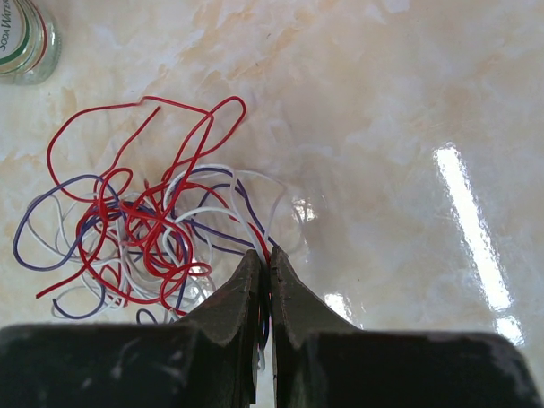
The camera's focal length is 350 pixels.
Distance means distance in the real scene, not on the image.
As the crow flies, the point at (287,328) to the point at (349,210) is thirteen centimetres.
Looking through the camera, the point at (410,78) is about eighteen centimetres away.
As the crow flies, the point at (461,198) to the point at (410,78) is seven centimetres.
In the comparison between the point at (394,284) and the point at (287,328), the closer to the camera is the point at (287,328).
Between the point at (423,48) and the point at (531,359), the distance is seventeen centimetres.
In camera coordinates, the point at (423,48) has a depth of eighteen centimetres.
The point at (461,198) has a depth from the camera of eighteen centimetres.
